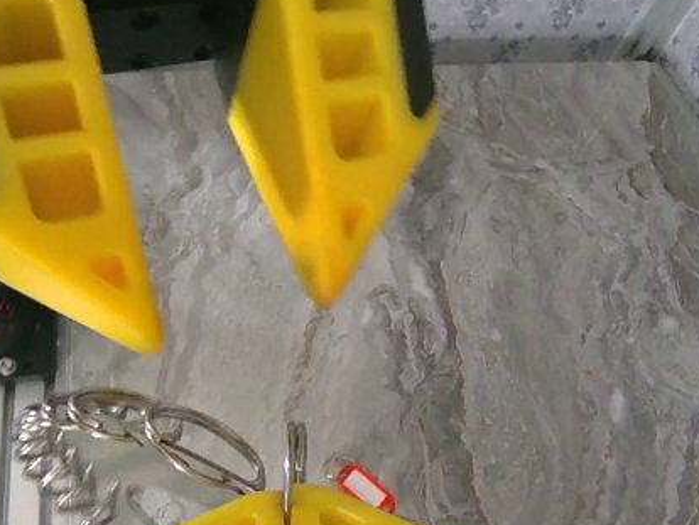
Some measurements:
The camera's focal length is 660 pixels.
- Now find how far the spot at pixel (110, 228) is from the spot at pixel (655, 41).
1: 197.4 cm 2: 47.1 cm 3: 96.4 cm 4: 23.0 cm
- 3: 96.4 cm
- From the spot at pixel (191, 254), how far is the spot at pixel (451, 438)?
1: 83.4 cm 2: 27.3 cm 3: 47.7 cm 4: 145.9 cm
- 2: 27.3 cm
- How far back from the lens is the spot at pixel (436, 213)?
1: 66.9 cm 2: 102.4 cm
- 1: 66.9 cm
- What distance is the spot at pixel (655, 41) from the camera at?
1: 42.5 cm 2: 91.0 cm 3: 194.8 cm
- 2: 91.0 cm
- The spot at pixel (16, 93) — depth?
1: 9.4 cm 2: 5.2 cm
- 1: 9.4 cm
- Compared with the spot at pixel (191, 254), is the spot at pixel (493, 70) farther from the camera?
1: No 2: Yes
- 2: Yes
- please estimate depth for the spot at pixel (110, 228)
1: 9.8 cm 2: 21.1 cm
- 1: 9.8 cm
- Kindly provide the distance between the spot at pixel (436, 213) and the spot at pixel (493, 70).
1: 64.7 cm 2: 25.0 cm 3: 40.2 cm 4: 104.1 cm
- 2: 25.0 cm
